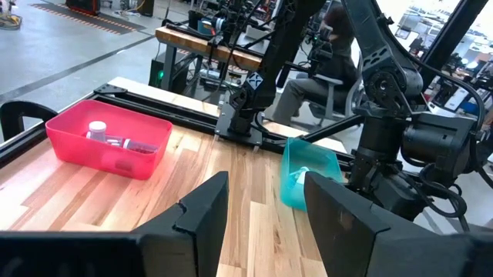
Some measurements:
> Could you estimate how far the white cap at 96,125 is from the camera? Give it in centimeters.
I'd say 45.0 centimeters.
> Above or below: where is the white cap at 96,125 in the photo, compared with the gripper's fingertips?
The white cap at 96,125 appears above the gripper's fingertips in the photo.
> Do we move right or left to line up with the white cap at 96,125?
I'd say left.
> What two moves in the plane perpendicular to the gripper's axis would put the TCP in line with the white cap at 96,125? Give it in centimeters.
You'd move 28.7 centimeters to the left and 7.3 centimeters down.
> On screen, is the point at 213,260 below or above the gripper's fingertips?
The point at 213,260 appears below the gripper's fingertips in the photo.
